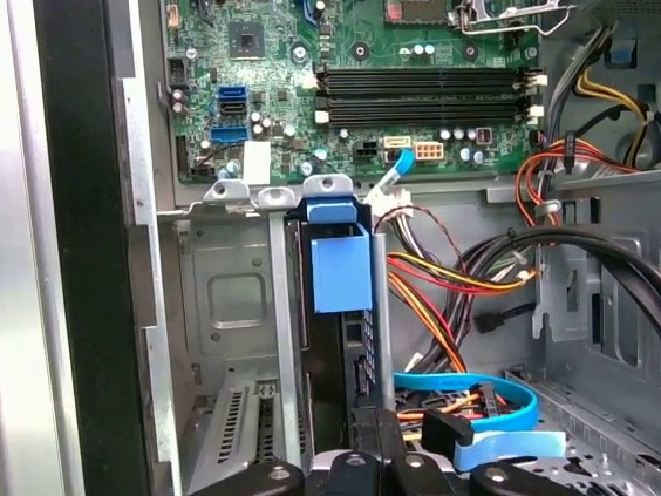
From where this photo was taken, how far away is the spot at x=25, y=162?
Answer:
30.0 cm
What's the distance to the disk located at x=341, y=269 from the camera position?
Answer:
16.4 cm
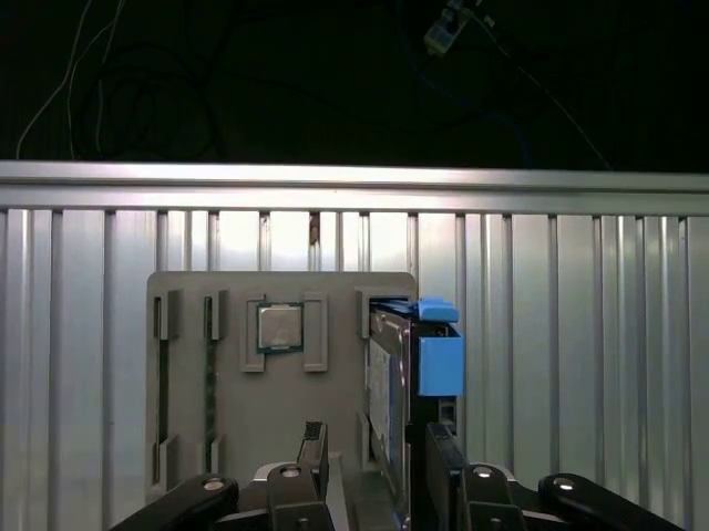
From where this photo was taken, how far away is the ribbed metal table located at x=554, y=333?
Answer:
36.6 cm
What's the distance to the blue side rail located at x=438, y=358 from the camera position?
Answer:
19.5 cm
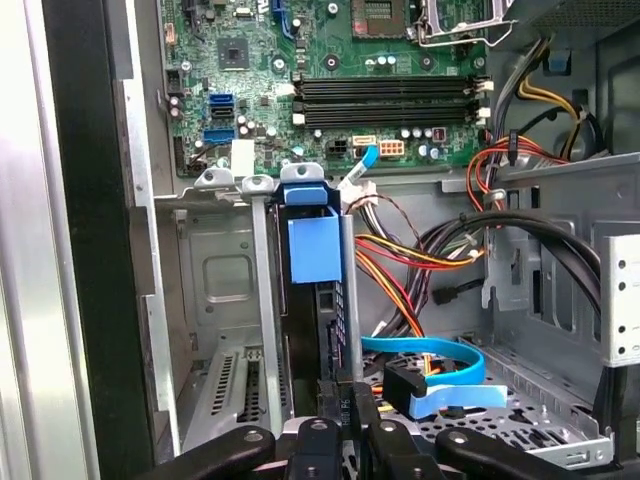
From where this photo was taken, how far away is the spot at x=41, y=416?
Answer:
30.4 cm
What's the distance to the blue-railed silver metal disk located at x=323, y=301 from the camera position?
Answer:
17.0 cm
